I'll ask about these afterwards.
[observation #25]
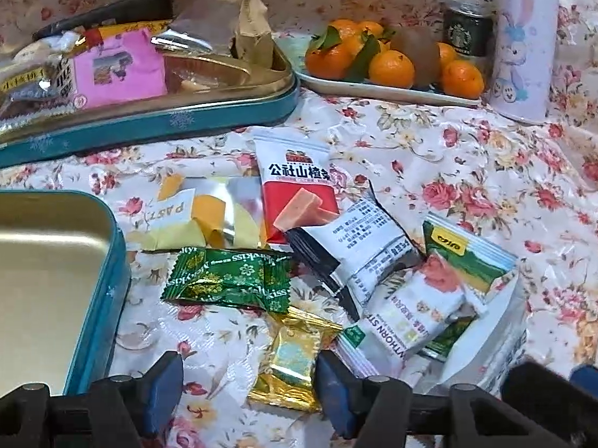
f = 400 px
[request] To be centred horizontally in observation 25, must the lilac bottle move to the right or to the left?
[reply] left
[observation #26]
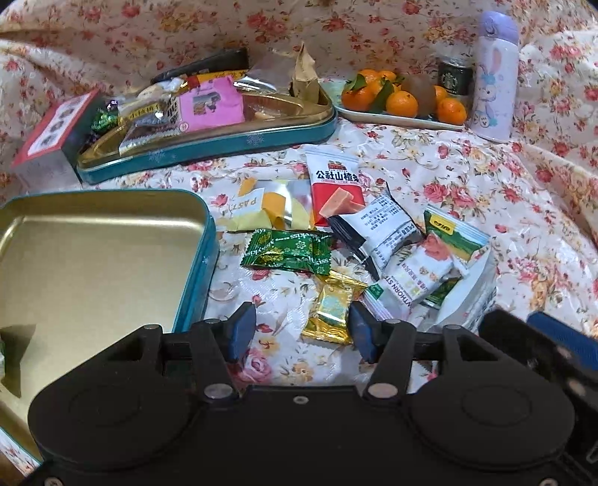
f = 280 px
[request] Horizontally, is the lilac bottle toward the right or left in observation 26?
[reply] right
